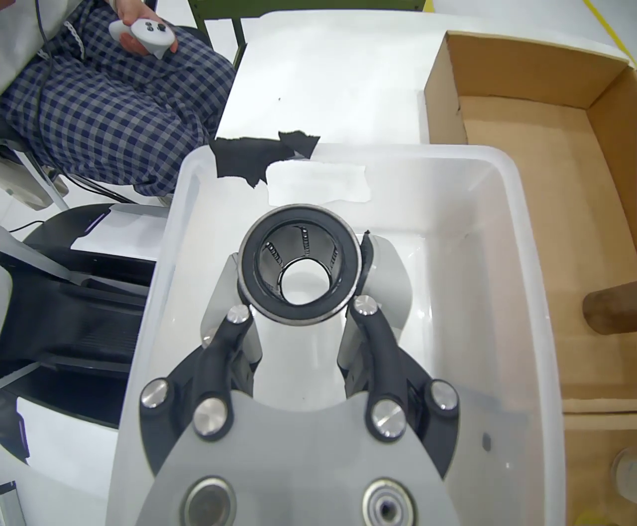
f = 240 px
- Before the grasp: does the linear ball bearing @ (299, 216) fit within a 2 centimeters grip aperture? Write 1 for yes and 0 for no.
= 0
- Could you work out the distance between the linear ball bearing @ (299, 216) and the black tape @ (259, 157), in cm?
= 6
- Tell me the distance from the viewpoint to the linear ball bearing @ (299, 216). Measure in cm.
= 11
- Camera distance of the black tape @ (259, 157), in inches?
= 6
